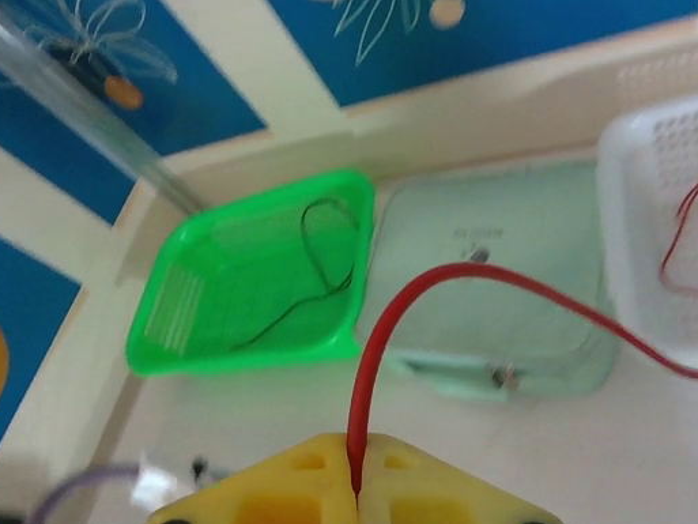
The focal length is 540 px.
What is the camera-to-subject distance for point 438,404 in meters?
0.570

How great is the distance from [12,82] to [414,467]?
2.915 feet

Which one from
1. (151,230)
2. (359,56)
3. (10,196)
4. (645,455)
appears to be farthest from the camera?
(151,230)

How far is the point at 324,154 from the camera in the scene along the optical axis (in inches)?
32.38

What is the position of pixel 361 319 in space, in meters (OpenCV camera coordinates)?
(0.013, 0.061, 0.568)

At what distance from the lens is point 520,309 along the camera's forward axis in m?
0.485

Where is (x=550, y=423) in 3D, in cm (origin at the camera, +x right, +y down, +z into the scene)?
(19.1, 15.4, 50.2)

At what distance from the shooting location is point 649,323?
43.1 cm

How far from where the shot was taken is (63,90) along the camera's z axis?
801 mm

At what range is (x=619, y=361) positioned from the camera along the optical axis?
1.646 ft

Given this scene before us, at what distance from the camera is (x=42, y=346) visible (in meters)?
0.771

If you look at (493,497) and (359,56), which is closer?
(493,497)

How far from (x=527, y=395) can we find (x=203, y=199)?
71.1 cm

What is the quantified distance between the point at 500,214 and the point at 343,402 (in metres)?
0.281

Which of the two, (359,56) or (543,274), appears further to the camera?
(359,56)

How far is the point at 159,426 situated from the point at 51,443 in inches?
6.57

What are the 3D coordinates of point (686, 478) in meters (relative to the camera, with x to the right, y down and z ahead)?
(0.274, 0.176, 0.428)

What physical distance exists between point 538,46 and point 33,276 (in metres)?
0.734

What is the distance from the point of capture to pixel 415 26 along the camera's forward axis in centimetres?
59.7

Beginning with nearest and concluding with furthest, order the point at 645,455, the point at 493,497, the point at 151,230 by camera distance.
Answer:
the point at 493,497 → the point at 645,455 → the point at 151,230

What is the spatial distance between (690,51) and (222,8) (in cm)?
51.4

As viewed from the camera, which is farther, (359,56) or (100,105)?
(100,105)

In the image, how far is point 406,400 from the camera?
1.939 ft
